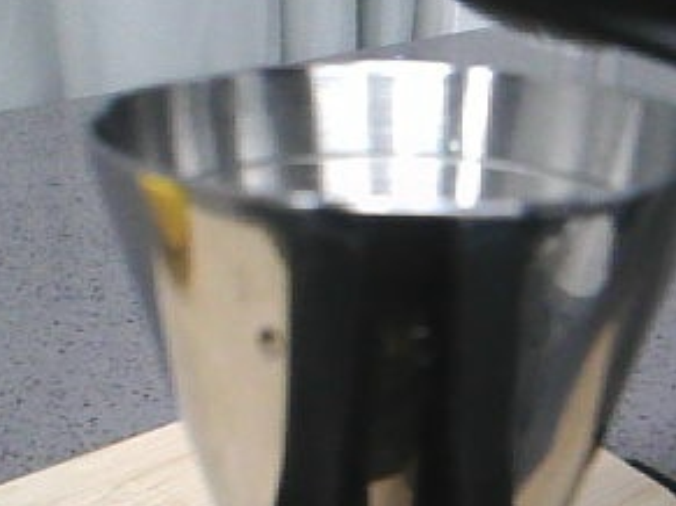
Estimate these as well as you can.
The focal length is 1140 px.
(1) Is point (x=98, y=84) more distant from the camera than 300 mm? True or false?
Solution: true
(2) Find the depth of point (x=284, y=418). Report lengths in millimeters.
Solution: Maybe 72 mm.
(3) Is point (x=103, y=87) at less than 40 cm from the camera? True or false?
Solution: false
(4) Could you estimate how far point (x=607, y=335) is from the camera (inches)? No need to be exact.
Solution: About 3 in.
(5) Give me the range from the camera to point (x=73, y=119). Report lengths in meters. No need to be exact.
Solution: I'd estimate 0.60 m.
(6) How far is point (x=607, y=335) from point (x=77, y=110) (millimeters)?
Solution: Approximately 571 mm.
